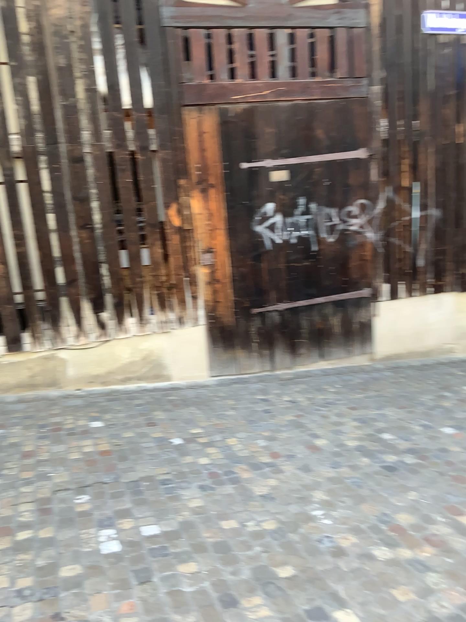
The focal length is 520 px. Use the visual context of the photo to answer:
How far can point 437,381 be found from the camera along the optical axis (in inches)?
195

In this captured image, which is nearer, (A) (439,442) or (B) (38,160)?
(A) (439,442)

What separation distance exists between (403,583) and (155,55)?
4.22 meters

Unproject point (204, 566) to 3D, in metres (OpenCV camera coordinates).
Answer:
(-0.14, 1.17, 2.36)

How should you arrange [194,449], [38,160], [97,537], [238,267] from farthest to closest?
[238,267] > [38,160] > [194,449] > [97,537]

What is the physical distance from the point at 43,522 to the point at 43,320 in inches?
86.6

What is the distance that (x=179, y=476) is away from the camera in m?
3.19

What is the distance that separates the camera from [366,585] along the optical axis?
2.26m

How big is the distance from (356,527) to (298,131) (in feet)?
11.7

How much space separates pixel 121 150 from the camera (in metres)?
4.46

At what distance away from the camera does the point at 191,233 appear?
4766 mm

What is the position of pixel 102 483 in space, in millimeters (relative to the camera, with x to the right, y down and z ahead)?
(-785, 1036, 3074)

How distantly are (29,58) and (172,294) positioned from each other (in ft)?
7.43

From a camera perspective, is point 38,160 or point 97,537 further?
point 38,160

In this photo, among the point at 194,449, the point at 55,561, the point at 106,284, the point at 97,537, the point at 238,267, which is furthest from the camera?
the point at 238,267

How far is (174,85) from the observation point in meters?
4.51

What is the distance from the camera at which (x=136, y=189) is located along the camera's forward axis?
4.56m

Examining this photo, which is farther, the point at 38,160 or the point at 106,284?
the point at 106,284

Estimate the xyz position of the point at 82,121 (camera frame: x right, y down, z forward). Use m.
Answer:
(-1.27, -1.57, 4.33)

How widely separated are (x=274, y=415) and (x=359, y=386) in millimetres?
1087

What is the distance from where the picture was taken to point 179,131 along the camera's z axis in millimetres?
4582

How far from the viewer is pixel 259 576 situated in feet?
7.57

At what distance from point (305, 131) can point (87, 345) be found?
9.35ft
